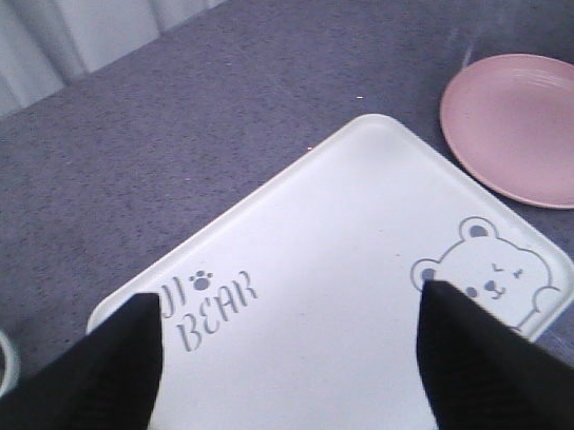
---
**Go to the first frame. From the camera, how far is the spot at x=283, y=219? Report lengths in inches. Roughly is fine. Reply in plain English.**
The image puts the spot at x=283, y=219 at a depth of 20 inches.

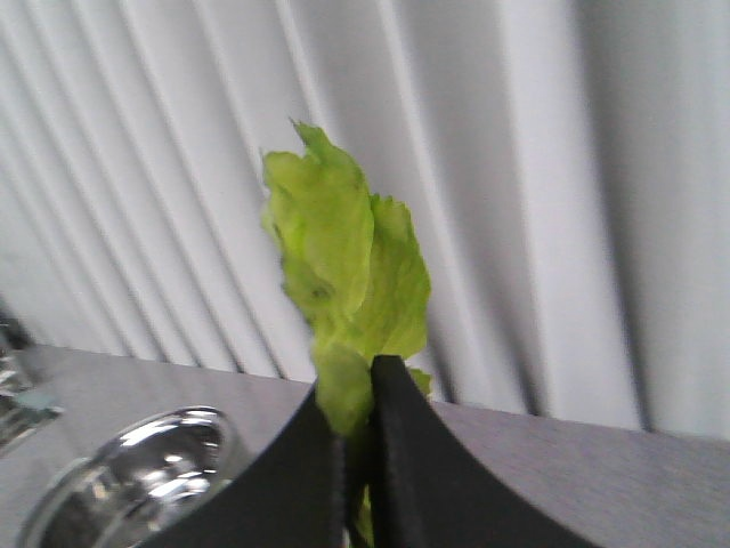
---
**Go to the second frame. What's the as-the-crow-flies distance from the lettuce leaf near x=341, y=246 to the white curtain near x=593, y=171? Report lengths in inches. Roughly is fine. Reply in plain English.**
A string stretched from the lettuce leaf near x=341, y=246 to the white curtain near x=593, y=171 would measure 18 inches.

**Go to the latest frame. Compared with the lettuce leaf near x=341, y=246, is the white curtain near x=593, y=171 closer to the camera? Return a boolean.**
False

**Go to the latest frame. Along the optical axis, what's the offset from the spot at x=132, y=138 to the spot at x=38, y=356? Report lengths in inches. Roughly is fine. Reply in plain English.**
Relative to the camera, the spot at x=38, y=356 is deeper than the spot at x=132, y=138 by 23 inches.

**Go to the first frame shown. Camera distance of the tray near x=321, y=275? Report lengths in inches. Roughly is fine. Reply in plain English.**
From where the picture was taken, the tray near x=321, y=275 is about 19 inches away.

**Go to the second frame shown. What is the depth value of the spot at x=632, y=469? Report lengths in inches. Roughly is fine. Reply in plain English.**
The depth at the spot at x=632, y=469 is 23 inches.

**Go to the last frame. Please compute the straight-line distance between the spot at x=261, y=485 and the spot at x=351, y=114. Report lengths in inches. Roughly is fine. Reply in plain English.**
The actual distance between the spot at x=261, y=485 and the spot at x=351, y=114 is close to 23 inches.

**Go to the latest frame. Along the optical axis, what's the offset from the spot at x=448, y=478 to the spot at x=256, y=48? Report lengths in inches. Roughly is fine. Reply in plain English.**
How much farther the spot at x=256, y=48 is than the spot at x=448, y=478 from the camera: 23 inches.

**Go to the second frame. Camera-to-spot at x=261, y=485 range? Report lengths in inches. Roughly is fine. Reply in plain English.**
From where the picture was taken, the spot at x=261, y=485 is about 3 inches away.

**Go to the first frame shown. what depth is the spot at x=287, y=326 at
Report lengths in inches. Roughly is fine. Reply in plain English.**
As far as I can tell, the spot at x=287, y=326 is 18 inches from the camera.

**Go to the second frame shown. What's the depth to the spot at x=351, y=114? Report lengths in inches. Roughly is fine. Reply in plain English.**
From where the picture was taken, the spot at x=351, y=114 is about 24 inches away.

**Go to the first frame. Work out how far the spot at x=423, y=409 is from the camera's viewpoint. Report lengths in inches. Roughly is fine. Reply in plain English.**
The distance between the lens and the spot at x=423, y=409 is 16 inches.

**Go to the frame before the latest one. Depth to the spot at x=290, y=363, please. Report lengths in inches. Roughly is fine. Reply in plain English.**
The spot at x=290, y=363 appears at a camera distance of 17 inches.

